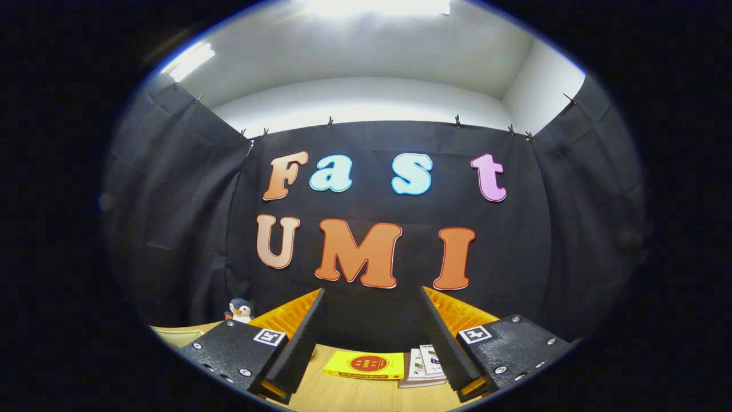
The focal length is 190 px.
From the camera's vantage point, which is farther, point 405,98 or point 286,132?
point 405,98

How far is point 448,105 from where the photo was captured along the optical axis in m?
1.271

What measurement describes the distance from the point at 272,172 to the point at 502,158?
1355 mm

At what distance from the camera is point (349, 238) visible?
31.23 inches

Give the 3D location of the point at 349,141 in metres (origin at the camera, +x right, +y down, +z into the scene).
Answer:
(-0.126, -0.468, 0.993)

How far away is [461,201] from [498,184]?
0.809 feet

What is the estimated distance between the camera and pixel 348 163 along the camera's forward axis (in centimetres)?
93.6

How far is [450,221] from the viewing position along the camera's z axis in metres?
0.746

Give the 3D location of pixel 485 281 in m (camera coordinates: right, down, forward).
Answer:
(0.473, 0.328, 0.632)

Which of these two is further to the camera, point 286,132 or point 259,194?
point 286,132

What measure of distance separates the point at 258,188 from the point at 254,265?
1.767 feet

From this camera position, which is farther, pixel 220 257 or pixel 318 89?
pixel 318 89

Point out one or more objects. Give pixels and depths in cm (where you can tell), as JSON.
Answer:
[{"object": "small plush penguin toy", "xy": [240, 309], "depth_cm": 51.1}, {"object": "thin white booklet", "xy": [426, 363]}, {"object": "flat yellow rectangular book", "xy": [364, 365]}]

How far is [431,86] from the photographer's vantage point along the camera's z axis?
138.4cm

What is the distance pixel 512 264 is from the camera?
62.9 cm

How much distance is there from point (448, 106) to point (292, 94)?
62.34 inches

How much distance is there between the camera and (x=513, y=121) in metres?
1.203

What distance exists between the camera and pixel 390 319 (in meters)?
0.647
